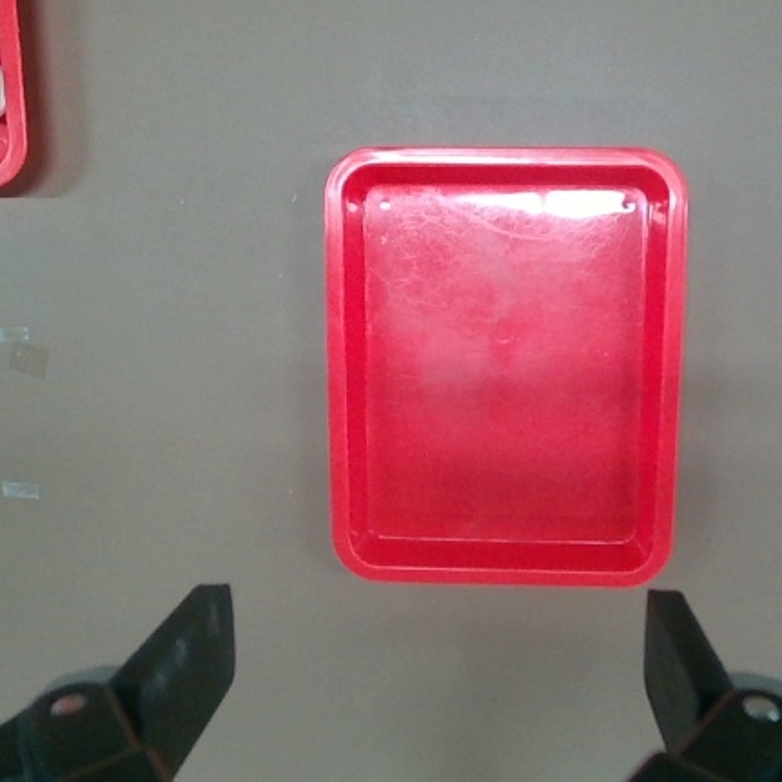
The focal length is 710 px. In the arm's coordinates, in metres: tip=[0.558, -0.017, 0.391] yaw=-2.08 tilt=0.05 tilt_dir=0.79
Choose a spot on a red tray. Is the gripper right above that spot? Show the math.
Red tray: at (507, 283)
Going straight down, the gripper lands at: (497, 373)
Offset right in the image ~ 0.009 m
Offset up in the image ~ 0.070 m
Image right, in the arm's axes = (cos(yaw), sin(yaw)) = (cos(-2.08), sin(-2.08)) = (-0.487, -0.873)
Image up, in the arm's axes = (-sin(yaw), cos(yaw)) = (0.873, -0.487)
Move = offset right * image right + offset up * image up = 0.009 * (-0.487, -0.873) + 0.070 * (0.873, -0.487) = (0.057, -0.042) m
Target = tip + move = (0.558, -0.017) + (0.057, -0.042) = (0.615, -0.059) m
Distance to move = sqrt(0.057**2 + (-0.042)**2) = 0.071 m
Lined up (within 0.02 m)? 0.071 >= 0.02, so no
